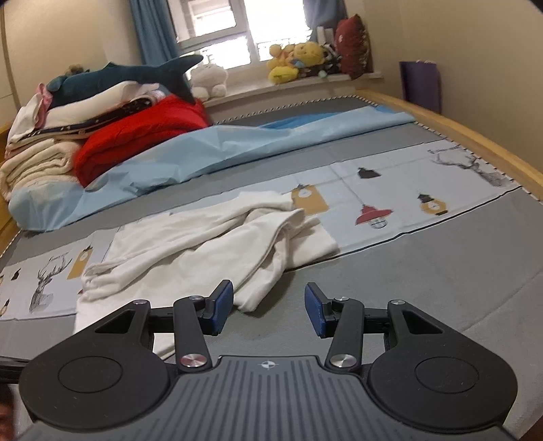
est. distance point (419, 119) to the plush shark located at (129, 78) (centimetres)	115.9
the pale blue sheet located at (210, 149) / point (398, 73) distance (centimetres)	115.5
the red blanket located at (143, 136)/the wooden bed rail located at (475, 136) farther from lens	red blanket
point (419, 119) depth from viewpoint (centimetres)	75.6
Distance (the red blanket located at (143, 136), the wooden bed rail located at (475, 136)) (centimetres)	107.4
